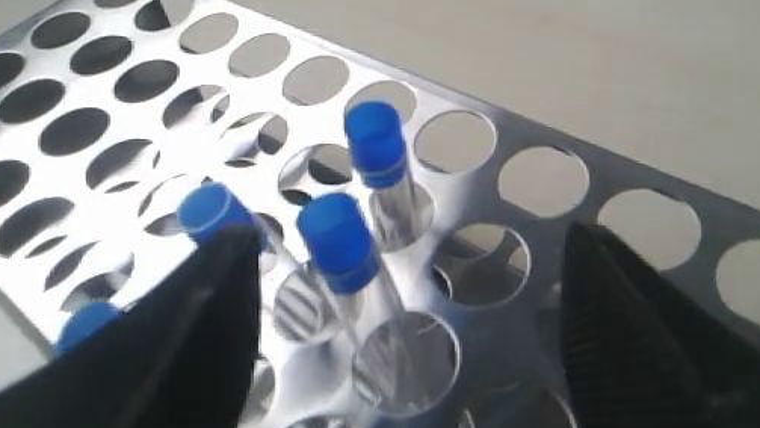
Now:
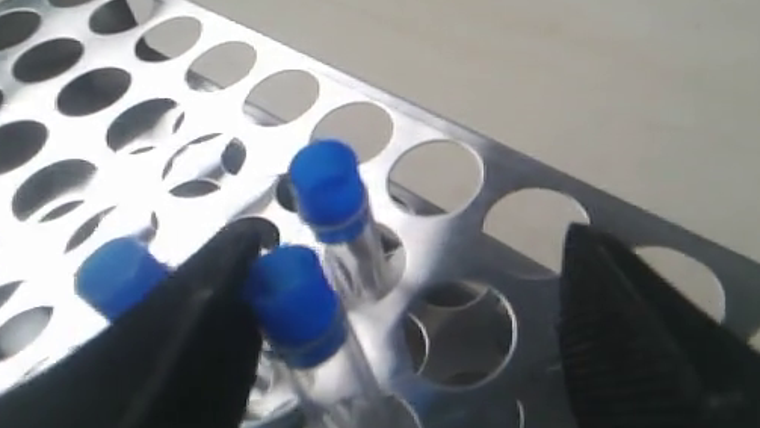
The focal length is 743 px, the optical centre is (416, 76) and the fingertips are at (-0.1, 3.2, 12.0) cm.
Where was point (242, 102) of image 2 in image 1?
[281, 84]
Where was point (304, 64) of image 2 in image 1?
[333, 51]
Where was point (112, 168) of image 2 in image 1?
[170, 145]
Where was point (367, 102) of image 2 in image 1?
[392, 80]
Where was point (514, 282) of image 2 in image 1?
[528, 222]
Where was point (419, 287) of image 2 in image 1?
[447, 229]
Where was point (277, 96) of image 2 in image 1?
[310, 79]
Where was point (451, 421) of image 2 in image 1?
[476, 338]
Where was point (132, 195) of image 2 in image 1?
[192, 165]
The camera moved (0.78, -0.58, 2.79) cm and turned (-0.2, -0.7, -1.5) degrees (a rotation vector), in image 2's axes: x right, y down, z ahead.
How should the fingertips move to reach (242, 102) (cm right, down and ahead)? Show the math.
Match in image 1: (281, 84)
Lens distortion: small
Corrected for the turn = (281, 84) rotated by (0.2, 0.7, 1.5) degrees = (290, 78)
Parallax in x = 290 - 242 = 48 px
Pixels from centre = 290 - 416 = -126 px
Depth = (focal length · move right - pixels from centre · move ahead) / parallax = (743 · 0.78 - (-126) · 2.79) / 48 = (579.54 - (-351.54)) / 48 = 931.08 / 48 = 19.4 cm
Right of the camera = (x - centre x) · depth / focal length = (242 - 416) · 19.4 / 743 = -4.5 cm
Down from the camera = (y - centre y) · depth / focal length = (102 - 76) · 19.4 / 743 = 0.7 cm
From the fingertips = (right, down, depth) - fingertips = (-4.5, 0.7, 19.4) - (-0.1, 3.2, 12.0) = (-4.4, -2.5, 7.4) cm
Between the fingers? no
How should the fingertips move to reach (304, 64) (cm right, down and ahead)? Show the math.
Match in image 1: (333, 51)
Lens distortion: small
Corrected for the turn = (333, 51) rotated by (0.2, 0.7, 1.5) degrees = (343, 46)
Parallax in x = 343 - 304 = 39 px
Pixels from centre = 343 - 416 = -73 px
Depth = (focal length · move right - pixels from centre · move ahead) / parallax = (743 · 0.78 - (-73) · 2.79) / 39 = (579.54 - (-203.67)) / 39 = 783.21 / 39 = 20.1 cm
Right of the camera = (x - centre x) · depth / focal length = (304 - 416) · 20.1 / 743 = -3.0 cm
Down from the camera = (y - centre y) · depth / focal length = (64 - 76) · 20.1 / 743 = -0.3 cm
From the fingertips = (right, down, depth) - fingertips = (-3.0, -0.3, 20.1) - (-0.1, 3.2, 12.0) = (-2.9, -3.5, 8.1) cm
Between the fingers? no
